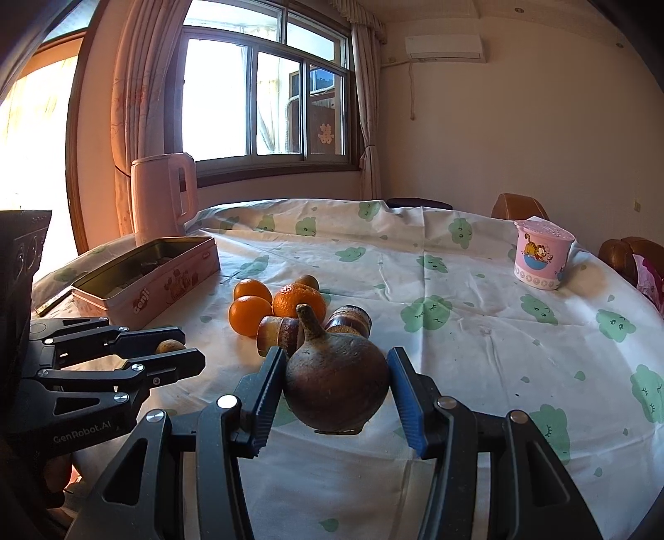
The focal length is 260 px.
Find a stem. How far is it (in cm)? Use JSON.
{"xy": [310, 323], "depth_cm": 10.7}
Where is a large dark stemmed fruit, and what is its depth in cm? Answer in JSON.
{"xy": [337, 377], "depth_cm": 9.1}
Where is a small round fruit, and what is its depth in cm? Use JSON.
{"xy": [247, 312], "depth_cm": 19.9}
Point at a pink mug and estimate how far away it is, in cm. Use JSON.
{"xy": [543, 244], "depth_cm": 25.5}
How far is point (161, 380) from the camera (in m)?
0.110
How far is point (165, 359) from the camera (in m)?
0.118
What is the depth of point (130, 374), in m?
0.092
